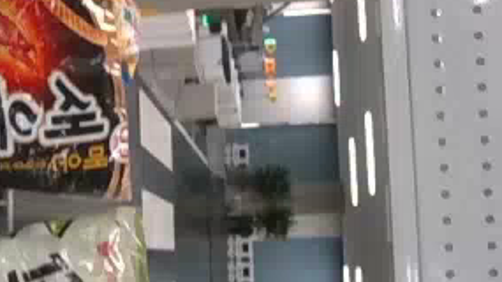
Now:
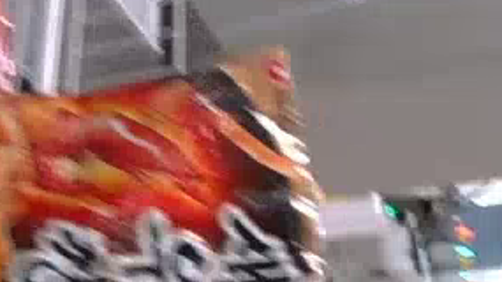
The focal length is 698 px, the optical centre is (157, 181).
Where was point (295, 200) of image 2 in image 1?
[107, 64]
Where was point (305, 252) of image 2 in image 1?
[114, 107]
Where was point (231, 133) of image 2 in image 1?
[57, 10]
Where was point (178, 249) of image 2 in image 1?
[15, 106]
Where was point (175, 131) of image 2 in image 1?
[10, 8]
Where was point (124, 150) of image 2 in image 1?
out of view
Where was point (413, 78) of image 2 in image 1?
out of view
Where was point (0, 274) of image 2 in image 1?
out of view
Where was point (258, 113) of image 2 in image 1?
out of view
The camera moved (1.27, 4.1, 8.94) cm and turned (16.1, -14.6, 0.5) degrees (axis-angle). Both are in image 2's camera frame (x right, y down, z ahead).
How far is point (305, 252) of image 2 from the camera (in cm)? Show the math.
Same point in image 1: (114, 107)
Lens distortion: small
With the camera's turn undone = (114, 107) rotated by (-16.1, 14.6, -0.5) degrees = (296, 306)
Disparity in y = 306 - 252 = 54 px
Pixels from centre = 306 - 181 = 125 px
Depth = (focal length × move down - pixels from centre × move ahead) / disparity = (698 × 4.1 - 125 × 8.94) / 54 = (2861.8 - 1117.5) / 54 = 1744.3 / 54 = 32.3 cm
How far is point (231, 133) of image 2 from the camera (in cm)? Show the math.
Same point in image 1: (57, 10)
Lens distortion: small
With the camera's turn undone = (57, 10) rotated by (-16.1, 14.6, -0.5) degrees = (237, 211)
Disparity in y = 211 - 133 = 78 px
Pixels from centre = 211 - 181 = 30 px
Depth = (focal length × move down - pixels from centre × move ahead) / disparity = (698 × 4.1 - 30 × 8.94) / 78 = (2861.8 - 268.2) / 78 = 2593.6 / 78 = 33.3 cm
